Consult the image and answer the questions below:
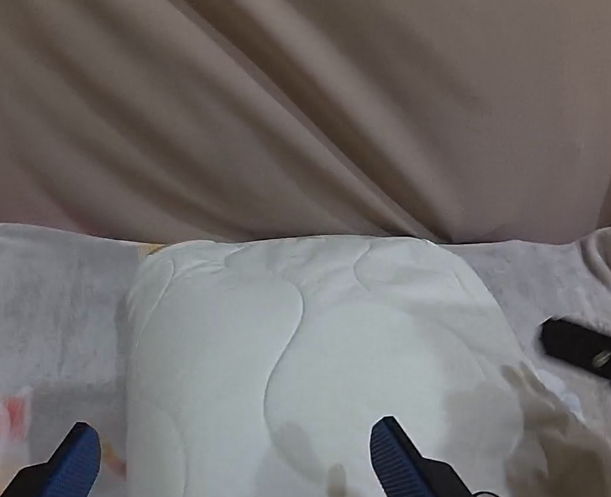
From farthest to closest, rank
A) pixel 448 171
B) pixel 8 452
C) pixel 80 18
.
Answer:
pixel 448 171 → pixel 80 18 → pixel 8 452

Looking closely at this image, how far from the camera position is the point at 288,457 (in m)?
0.16

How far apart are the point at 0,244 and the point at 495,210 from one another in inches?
24.57

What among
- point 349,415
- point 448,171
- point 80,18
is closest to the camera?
point 349,415

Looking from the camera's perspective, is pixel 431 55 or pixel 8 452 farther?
pixel 431 55

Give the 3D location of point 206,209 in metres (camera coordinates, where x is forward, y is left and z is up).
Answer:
(0.443, 0.109, 0.046)

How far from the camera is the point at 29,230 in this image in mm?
382

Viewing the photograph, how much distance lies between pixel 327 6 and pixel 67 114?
0.905 feet

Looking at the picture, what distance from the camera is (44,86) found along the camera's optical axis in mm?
321

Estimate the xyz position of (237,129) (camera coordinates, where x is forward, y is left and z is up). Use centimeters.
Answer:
(39.2, 6.4, 12.1)

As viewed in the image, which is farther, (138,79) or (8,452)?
(138,79)

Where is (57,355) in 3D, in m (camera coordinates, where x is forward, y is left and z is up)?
(0.305, 0.222, -0.092)

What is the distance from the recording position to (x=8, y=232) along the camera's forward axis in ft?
1.21

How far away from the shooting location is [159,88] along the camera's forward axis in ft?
1.15

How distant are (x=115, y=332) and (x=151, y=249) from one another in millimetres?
125

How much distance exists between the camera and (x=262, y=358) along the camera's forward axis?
19.5 centimetres

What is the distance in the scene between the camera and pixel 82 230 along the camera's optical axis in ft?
1.40

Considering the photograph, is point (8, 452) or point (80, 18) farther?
point (80, 18)

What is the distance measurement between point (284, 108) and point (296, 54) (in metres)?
0.06

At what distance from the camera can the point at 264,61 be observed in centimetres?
35.7

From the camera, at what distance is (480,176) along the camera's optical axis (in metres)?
0.48

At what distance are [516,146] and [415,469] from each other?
492 millimetres

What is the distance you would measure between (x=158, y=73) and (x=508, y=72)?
38.2cm
